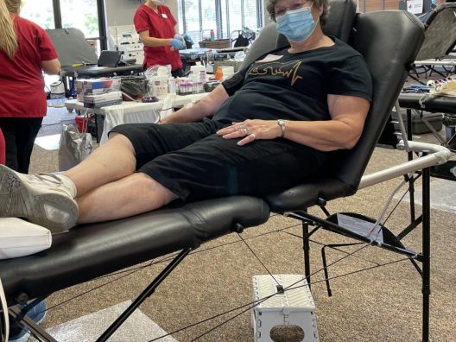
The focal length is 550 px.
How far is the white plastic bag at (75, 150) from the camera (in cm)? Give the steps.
Edge pixels: (70, 124), (70, 168)
Physical span: about 27.4 cm
Apparent span = 168 - 124 = 44 px
Distance = focal length * physical span / apparent span = 550 * 27.4 / 44 = 342.5 cm
